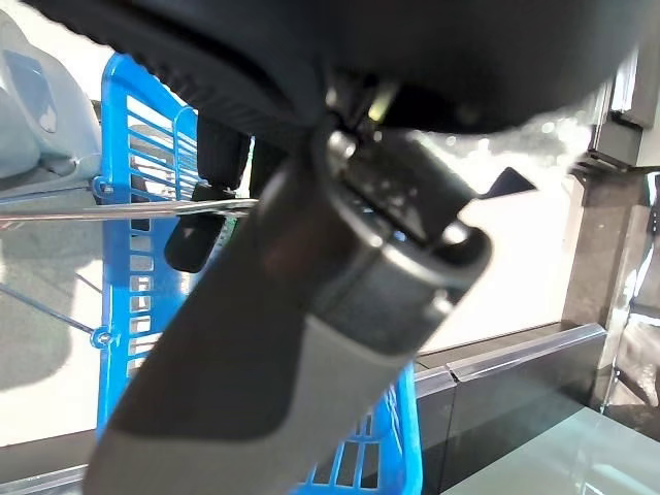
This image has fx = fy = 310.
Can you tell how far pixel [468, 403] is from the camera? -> 73.1 centimetres
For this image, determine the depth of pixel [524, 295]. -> 105.3 centimetres
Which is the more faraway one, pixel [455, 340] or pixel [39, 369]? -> pixel [455, 340]
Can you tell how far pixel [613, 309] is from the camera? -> 111.1 centimetres
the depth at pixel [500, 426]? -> 83.6 centimetres
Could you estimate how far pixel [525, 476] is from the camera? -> 80.6 centimetres
